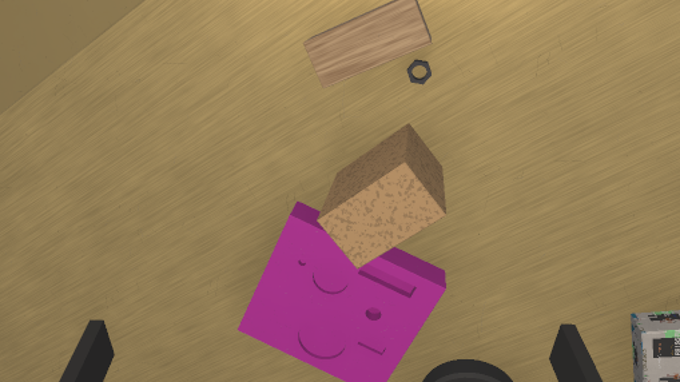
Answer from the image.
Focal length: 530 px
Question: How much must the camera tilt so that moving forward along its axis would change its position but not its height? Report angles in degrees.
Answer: approx. 65 deg

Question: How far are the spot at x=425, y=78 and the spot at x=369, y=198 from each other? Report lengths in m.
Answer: approx. 0.108 m

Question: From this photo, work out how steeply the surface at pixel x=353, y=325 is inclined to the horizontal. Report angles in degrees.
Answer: approx. 0 deg

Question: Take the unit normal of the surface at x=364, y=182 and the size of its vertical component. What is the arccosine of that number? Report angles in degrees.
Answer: approx. 89 deg

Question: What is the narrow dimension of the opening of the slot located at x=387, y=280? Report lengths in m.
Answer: approx. 0.012 m

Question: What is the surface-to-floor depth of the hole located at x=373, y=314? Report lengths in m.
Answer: approx. 0.010 m

